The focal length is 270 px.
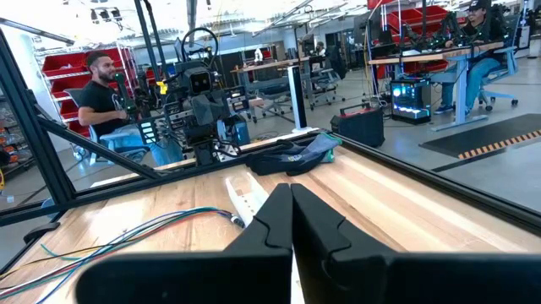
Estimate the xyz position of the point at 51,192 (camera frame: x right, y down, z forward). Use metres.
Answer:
(-0.531, 0.100, 0.665)

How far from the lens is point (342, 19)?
189.35 inches

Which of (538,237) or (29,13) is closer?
(538,237)

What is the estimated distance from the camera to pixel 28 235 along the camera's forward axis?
1.875ft

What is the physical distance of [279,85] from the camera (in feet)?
15.076

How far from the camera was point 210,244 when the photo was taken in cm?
43.7

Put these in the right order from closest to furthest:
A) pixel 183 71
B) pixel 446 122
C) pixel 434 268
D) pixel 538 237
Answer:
pixel 434 268
pixel 538 237
pixel 183 71
pixel 446 122

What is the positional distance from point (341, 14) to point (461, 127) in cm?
287.0

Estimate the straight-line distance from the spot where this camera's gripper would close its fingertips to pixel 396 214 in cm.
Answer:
37.1

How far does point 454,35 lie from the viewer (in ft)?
10.442

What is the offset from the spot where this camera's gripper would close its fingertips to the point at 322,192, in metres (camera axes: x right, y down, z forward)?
(0.095, 0.062, 0.420)

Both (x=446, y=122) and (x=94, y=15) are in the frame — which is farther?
(x=94, y=15)

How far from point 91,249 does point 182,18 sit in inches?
172.45

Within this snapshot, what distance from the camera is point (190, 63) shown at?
582mm

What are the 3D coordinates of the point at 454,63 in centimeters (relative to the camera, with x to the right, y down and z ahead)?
(218.4, -102.7, 317.9)

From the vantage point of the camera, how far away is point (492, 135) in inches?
103.30

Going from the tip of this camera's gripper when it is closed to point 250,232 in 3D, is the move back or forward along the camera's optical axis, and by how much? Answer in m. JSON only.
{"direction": "back", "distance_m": 0.042}

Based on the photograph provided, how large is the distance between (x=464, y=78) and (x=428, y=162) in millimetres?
1460

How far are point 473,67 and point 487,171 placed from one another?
1736 mm

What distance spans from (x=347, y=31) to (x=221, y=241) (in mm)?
5128

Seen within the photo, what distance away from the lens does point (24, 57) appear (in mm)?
3735

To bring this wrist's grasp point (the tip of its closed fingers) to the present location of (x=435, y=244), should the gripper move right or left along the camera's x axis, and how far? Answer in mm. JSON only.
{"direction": "right", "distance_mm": 198}

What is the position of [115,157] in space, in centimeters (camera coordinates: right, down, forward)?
(-38.5, 1.5, 68.9)

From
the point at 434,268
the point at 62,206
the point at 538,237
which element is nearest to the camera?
the point at 434,268

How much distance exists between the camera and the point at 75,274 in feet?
1.380

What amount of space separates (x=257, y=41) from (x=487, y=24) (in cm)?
315.2

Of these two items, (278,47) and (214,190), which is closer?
(214,190)
